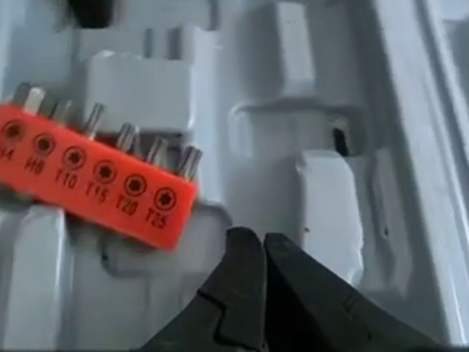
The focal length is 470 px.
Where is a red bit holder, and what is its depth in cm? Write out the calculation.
Pixel: (84, 183)
Edges: (71, 215), (100, 142)
Size in the image = √((100 - 71)² + (215 - 142)²) = 79 px
Real size ≈ 1.9 cm
Depth = focal length · real size / size in the image = 470 · 1.9 / 79 = 11.3 cm
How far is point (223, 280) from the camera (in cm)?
7.9
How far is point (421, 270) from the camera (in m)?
0.113
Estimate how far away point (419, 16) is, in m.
0.140
